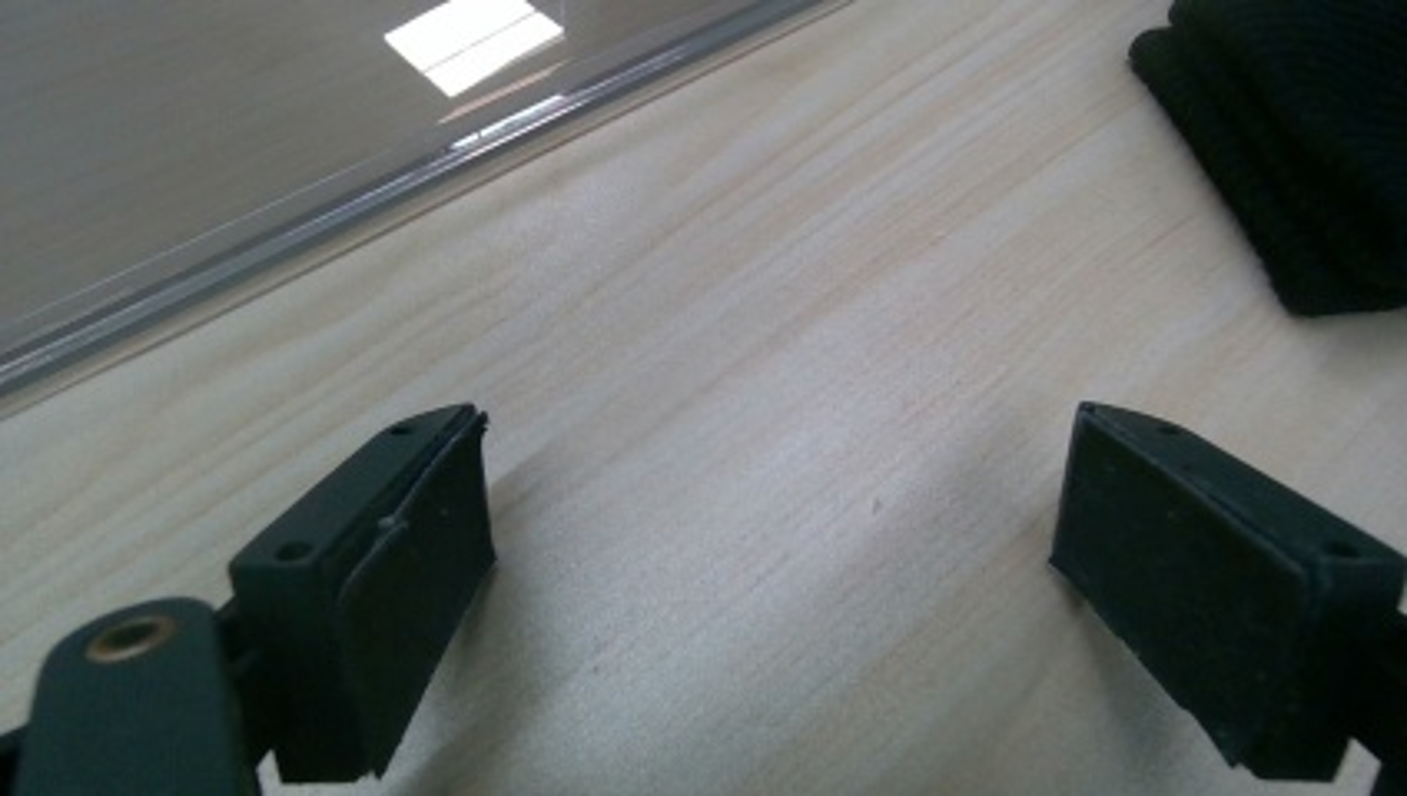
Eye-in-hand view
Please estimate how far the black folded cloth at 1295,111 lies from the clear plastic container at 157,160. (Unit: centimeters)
~22.0 cm.
